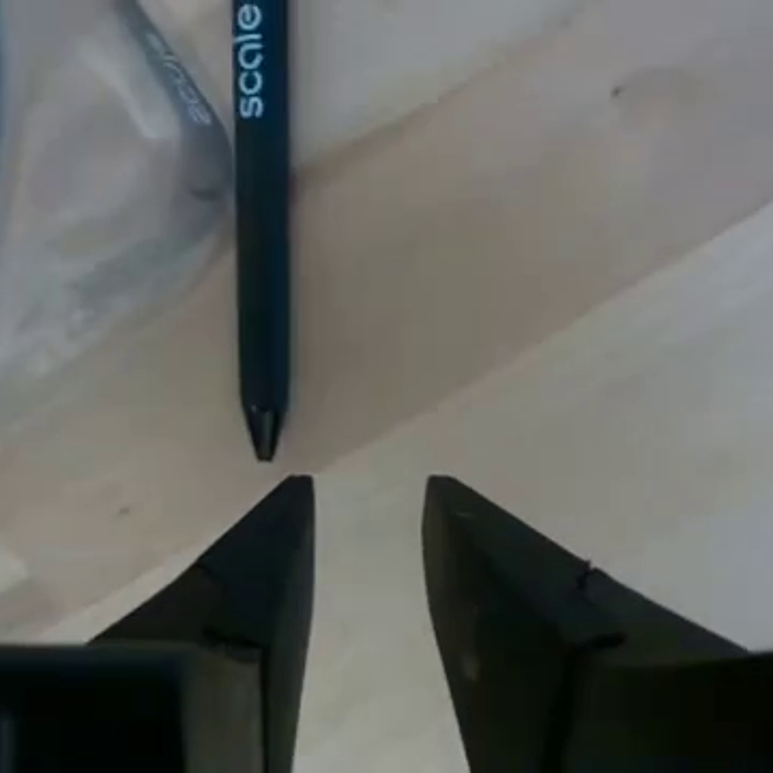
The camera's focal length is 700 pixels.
Operator: How far are the pincers' tips from the black pen? (in centimetres)
Robot: 7.0
